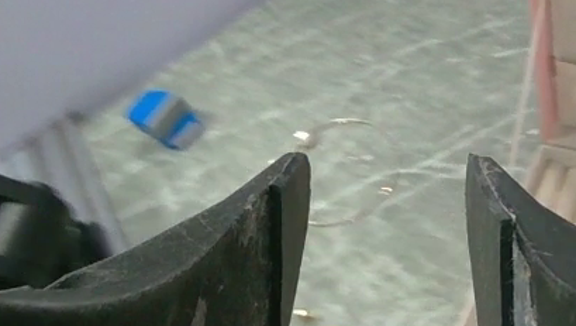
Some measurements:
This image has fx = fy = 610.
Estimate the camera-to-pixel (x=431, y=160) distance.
50.2 cm.
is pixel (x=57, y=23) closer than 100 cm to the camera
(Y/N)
Y
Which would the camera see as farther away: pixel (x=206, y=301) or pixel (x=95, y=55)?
Looks like pixel (x=95, y=55).
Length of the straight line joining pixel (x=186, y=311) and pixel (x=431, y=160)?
44.1 cm
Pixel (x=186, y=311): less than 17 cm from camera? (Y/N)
Y
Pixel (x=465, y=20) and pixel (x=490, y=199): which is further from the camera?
Pixel (x=465, y=20).
